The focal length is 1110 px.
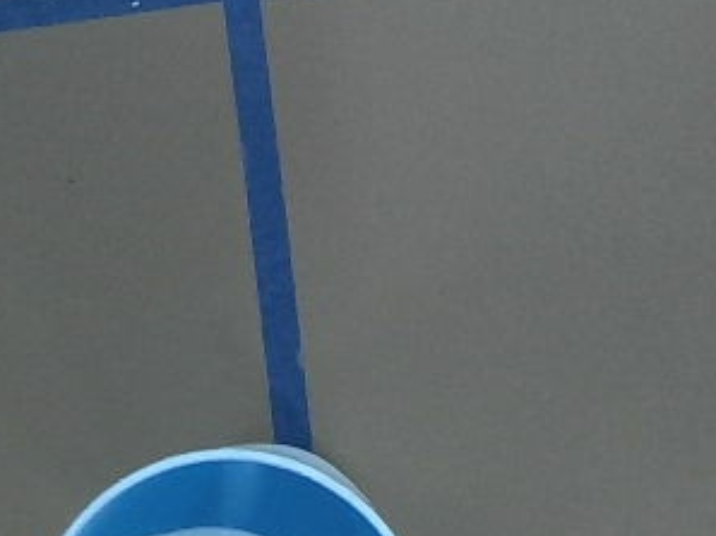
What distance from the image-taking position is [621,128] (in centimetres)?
30.0

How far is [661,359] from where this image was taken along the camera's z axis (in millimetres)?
299

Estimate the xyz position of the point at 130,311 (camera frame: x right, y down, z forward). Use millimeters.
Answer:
(-62, 12, 299)

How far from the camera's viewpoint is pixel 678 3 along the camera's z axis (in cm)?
30.0

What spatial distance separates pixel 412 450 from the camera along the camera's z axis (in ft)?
0.981

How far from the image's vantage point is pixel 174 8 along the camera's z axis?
301 mm

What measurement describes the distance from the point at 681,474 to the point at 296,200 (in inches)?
4.89

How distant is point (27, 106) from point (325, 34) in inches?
3.33

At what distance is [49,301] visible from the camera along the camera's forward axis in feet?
0.982

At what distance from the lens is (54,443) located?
0.299m

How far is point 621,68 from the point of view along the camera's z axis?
0.300 meters

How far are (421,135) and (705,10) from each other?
0.083m

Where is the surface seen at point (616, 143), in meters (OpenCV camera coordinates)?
(0.069, -0.034, 0.300)

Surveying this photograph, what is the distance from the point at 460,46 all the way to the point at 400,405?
0.098 metres

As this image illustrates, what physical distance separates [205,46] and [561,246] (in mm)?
110

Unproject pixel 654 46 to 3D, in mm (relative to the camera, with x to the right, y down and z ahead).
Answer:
(80, -60, 300)

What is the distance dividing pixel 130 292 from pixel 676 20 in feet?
0.539

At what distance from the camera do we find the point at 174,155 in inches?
11.81
